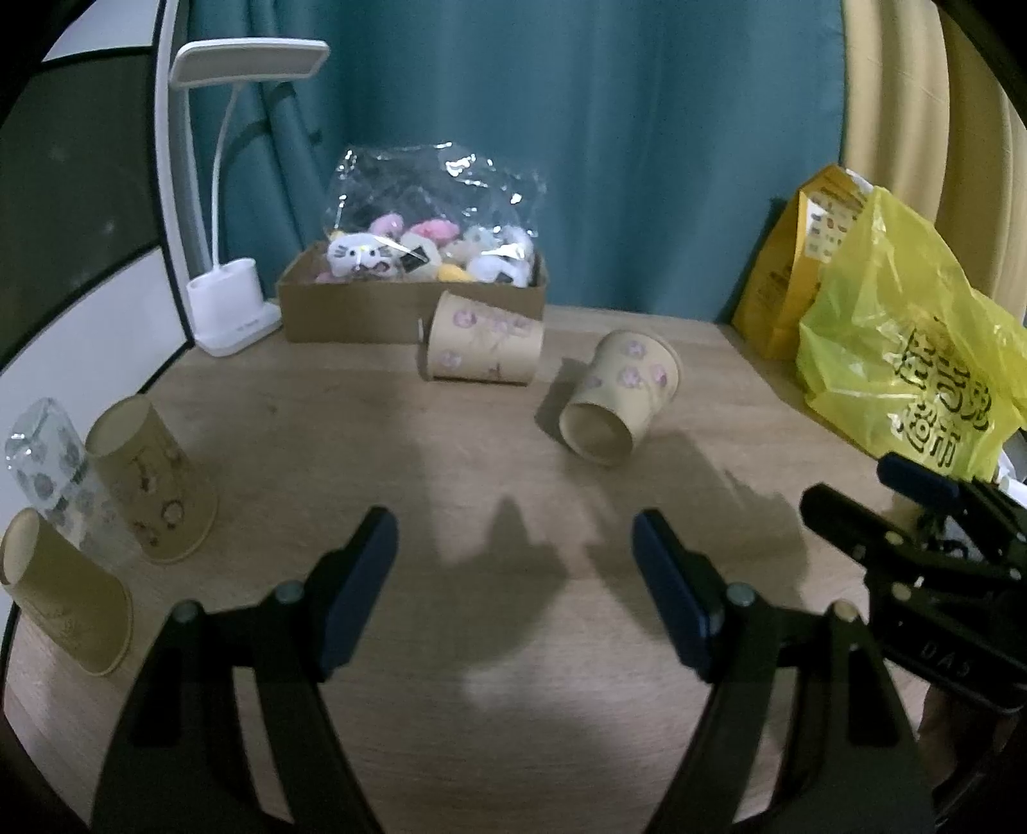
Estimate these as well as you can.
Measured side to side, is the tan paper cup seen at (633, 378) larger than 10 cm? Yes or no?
No

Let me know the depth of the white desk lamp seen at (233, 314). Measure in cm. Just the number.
34.3

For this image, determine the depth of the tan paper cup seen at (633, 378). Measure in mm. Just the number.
241

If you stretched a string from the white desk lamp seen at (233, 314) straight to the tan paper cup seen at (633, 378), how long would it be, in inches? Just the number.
16.0

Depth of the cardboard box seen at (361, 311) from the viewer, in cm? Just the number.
33.2

